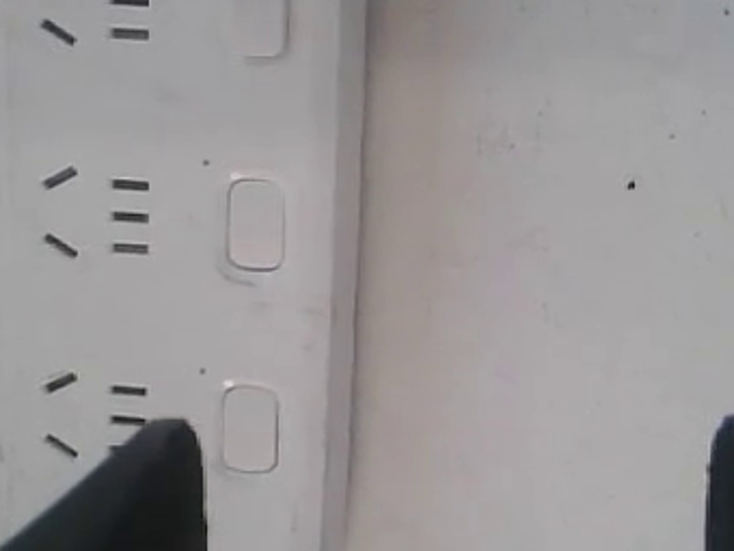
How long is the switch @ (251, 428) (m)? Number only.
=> 0.018
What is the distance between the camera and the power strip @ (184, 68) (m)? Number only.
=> 0.211
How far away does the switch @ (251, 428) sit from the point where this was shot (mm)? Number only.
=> 218
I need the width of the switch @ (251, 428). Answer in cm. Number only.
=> 1.1
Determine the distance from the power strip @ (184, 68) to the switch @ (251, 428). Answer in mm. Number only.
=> 74
